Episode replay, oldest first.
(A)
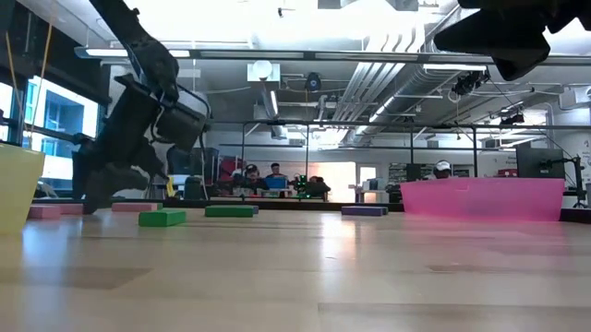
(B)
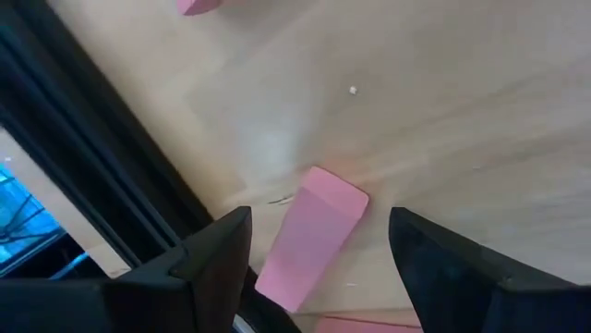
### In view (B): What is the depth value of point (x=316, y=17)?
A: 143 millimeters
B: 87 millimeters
B

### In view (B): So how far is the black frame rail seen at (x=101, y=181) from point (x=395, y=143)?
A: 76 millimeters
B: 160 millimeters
B

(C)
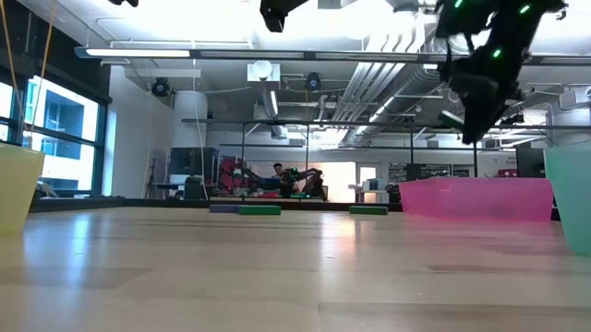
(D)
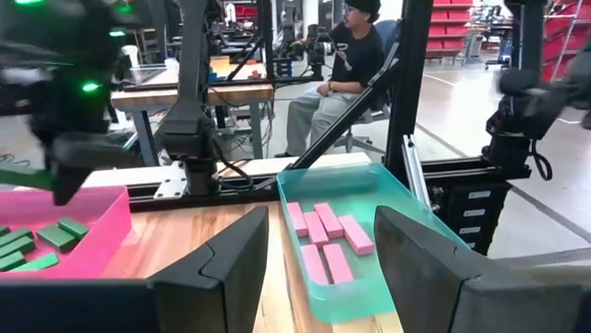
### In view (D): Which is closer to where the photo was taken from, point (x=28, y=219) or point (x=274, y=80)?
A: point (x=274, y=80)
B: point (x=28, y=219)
B

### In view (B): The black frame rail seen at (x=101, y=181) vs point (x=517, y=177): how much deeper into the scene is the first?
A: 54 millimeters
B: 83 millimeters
B

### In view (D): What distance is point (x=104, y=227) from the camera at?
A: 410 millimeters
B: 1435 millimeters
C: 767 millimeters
A

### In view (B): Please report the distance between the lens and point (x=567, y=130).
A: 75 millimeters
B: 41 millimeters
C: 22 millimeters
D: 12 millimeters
A

